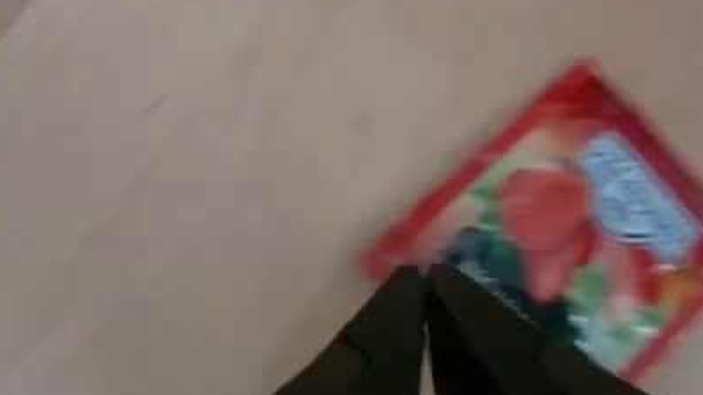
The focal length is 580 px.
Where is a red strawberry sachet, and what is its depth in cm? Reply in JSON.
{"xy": [572, 218], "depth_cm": 13.0}
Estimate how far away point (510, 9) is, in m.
0.14
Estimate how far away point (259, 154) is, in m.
0.13
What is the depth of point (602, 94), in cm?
13.8
